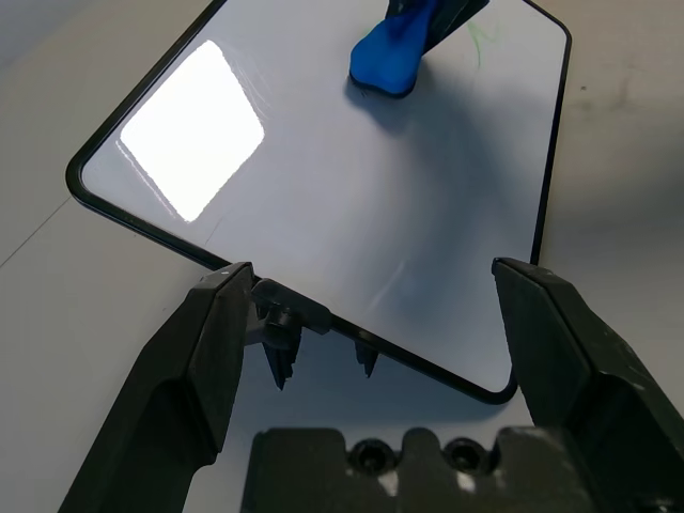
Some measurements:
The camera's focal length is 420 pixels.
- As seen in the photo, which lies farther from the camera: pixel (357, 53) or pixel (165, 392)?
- Pixel (357, 53).
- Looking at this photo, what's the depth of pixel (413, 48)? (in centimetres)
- About 21.8 centimetres.
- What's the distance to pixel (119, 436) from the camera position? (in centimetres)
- About 6.5 centimetres.
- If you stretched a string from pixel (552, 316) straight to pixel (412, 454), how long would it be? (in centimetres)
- About 4.5 centimetres.
